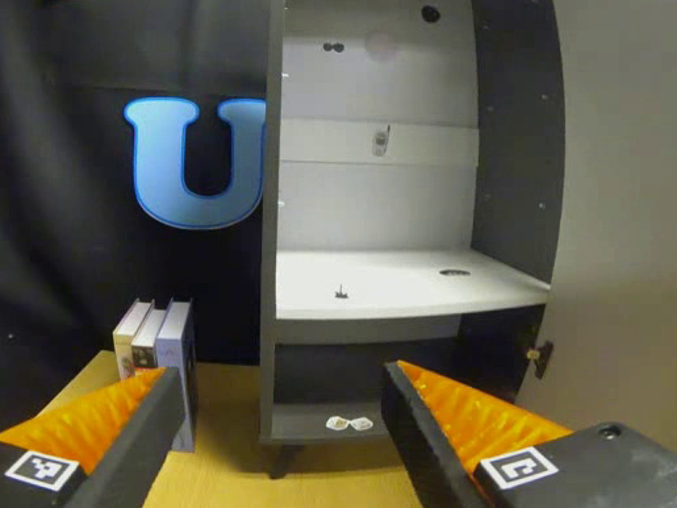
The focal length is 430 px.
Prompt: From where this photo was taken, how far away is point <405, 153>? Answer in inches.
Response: 27.1 inches

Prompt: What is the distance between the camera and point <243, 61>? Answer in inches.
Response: 30.1 inches

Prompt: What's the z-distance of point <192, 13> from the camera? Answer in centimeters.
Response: 70.7 centimeters

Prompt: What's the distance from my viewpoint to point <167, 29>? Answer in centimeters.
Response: 70.1 centimeters

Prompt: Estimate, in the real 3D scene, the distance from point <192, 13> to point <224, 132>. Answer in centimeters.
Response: 30.9 centimeters

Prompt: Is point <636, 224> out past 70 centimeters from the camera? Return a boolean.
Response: false

